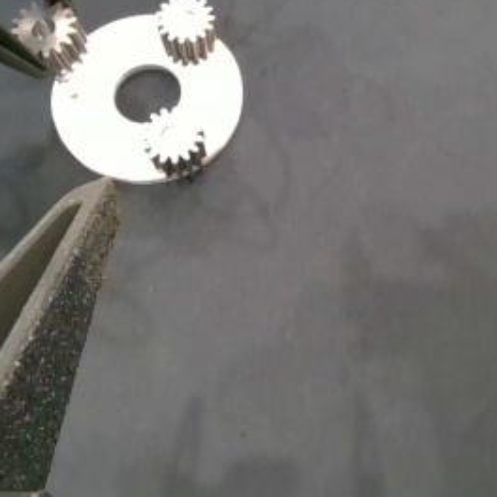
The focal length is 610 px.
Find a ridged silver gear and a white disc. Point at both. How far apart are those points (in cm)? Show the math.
Ridged silver gear: pixel (49, 32), depth ≈ 38.2 cm
White disc: pixel (125, 51), depth ≈ 45.6 cm
Offset in the image plane ≈ 2.9 cm
Depth offset = 45.6 − 38.2 = 7.4 cm
Straight-line distance = √(offset in the image plane² + depth offset²) = √(2.9² + 7.4²) = 7.9 cm
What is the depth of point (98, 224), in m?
0.113
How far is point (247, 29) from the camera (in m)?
0.472
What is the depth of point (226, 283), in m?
0.405
